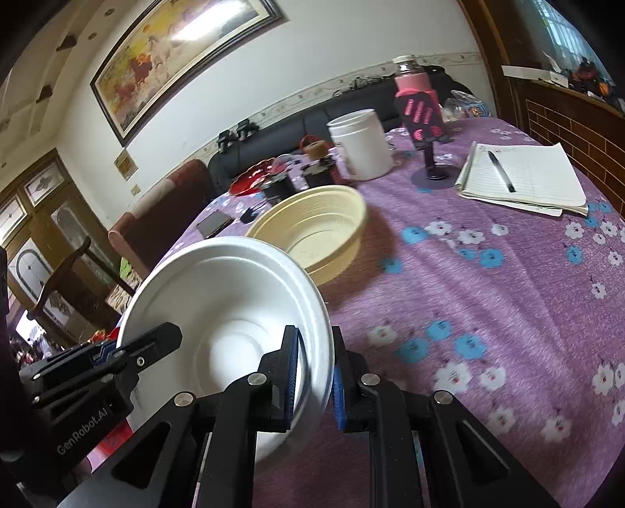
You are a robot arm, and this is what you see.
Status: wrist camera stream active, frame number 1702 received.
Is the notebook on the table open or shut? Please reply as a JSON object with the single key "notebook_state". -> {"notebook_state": "open"}
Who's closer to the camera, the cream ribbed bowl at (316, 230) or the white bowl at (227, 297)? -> white bowl
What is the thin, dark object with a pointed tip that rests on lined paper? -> A pen
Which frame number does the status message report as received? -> Frame 1702
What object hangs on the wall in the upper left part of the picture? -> A framed painting
